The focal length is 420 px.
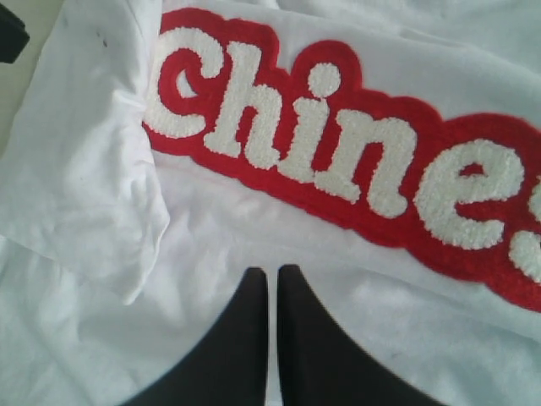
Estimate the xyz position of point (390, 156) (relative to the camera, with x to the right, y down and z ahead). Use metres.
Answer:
(0.057, -0.012, 0.192)

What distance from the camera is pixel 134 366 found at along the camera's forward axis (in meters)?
0.24

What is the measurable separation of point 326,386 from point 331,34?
18.6cm

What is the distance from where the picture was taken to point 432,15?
0.21 metres

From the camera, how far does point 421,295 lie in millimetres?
188

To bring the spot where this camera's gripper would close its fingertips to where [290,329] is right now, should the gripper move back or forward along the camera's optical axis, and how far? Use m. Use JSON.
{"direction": "back", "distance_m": 0.036}

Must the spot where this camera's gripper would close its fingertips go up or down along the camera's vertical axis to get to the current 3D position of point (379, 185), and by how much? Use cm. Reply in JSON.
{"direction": "up", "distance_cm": 3.2}

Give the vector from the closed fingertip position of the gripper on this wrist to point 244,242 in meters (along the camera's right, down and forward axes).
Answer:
(-0.014, -0.001, 0.109)

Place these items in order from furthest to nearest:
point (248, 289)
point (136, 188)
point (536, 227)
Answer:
point (136, 188) > point (536, 227) > point (248, 289)

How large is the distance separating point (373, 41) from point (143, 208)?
0.16 m

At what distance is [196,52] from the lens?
0.24 meters

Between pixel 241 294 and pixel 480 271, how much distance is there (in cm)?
12.1

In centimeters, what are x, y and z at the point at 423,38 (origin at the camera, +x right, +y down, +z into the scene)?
(7.9, -7.3, 21.3)

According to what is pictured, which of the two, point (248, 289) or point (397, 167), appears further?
point (397, 167)

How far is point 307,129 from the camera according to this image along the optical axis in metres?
0.21

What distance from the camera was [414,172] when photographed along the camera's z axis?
18.6cm

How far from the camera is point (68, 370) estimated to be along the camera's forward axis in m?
0.26

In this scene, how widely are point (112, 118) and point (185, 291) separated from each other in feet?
0.37

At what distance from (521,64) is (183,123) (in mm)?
175

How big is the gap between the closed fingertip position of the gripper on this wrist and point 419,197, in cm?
9.6

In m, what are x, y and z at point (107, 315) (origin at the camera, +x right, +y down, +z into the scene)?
(-0.096, 0.080, 0.252)

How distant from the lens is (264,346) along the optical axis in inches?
3.19

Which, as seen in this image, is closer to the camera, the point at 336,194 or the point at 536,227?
the point at 536,227

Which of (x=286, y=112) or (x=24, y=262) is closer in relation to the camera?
(x=286, y=112)

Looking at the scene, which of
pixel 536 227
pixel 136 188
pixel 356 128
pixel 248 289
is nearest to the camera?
pixel 248 289

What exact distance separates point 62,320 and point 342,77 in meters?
0.22

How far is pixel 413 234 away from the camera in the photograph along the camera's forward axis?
18.6 centimetres
